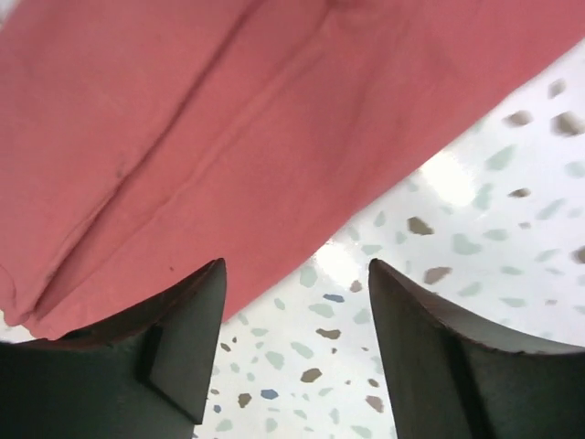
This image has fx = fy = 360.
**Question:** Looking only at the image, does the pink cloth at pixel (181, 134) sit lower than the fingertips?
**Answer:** no

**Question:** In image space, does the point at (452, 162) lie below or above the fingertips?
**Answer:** above

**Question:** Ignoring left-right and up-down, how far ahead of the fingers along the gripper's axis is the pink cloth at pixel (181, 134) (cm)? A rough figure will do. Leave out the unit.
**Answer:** 13

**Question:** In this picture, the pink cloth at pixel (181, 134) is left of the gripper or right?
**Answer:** left

